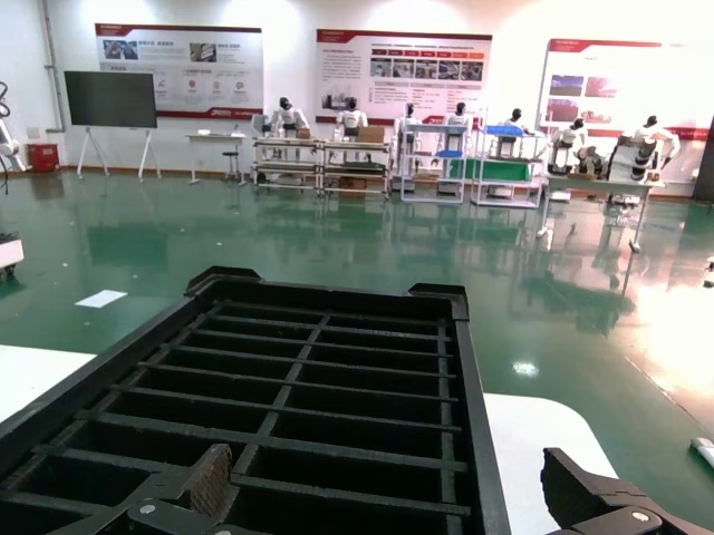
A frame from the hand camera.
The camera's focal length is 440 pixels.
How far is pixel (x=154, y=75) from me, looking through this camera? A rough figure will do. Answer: Close to 708 cm.
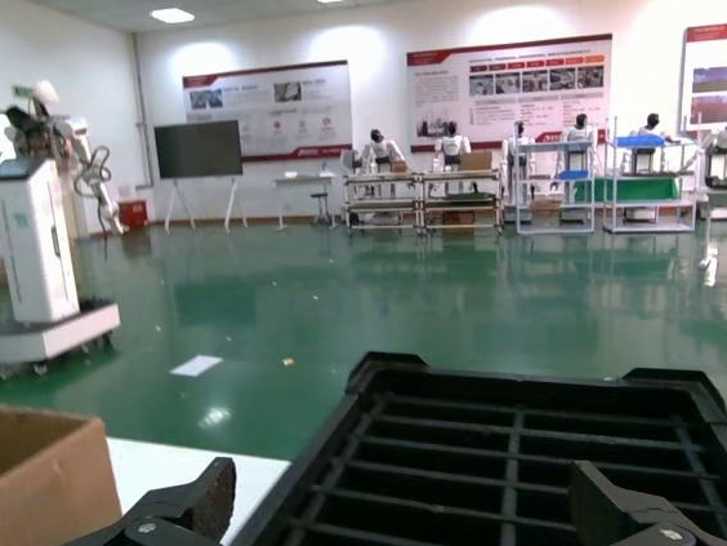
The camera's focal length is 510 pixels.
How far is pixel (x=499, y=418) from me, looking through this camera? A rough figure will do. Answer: Close to 50 cm.
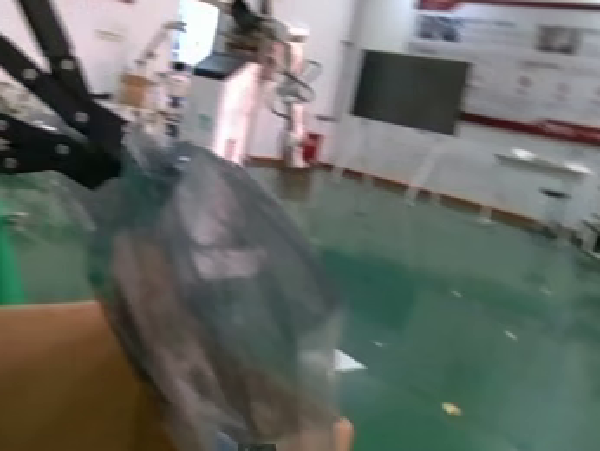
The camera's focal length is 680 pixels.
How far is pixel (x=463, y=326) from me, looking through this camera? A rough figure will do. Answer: Close to 385 cm.
